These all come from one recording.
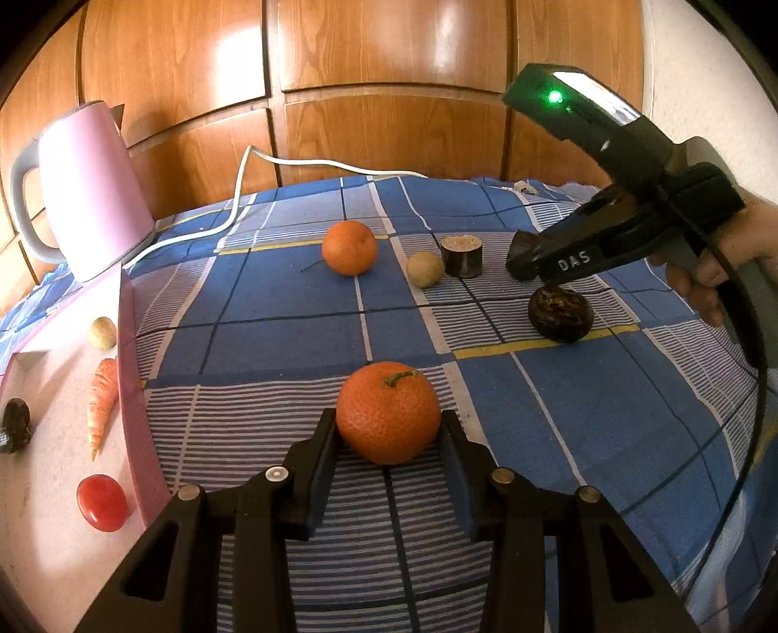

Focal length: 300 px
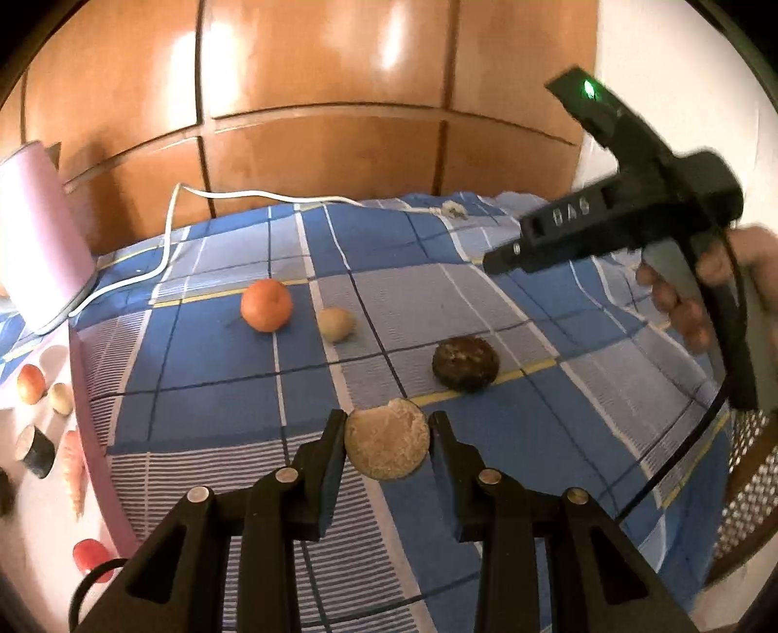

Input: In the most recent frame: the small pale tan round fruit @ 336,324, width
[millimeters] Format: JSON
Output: {"answer_mm": 28}
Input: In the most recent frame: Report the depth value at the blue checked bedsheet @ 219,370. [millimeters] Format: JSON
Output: {"answer_mm": 189}
